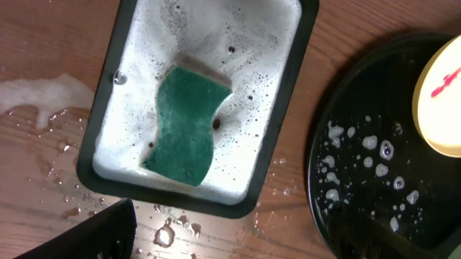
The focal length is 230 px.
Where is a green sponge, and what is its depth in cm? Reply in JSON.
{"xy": [183, 126], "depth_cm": 24.6}
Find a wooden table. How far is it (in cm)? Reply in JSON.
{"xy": [36, 155], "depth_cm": 24.1}
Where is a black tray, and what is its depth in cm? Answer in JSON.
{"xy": [360, 179], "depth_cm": 33.0}
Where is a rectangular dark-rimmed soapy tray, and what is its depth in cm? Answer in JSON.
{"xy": [284, 108], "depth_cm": 28.9}
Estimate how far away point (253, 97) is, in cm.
28.2
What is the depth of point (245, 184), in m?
0.293
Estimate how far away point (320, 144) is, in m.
0.307
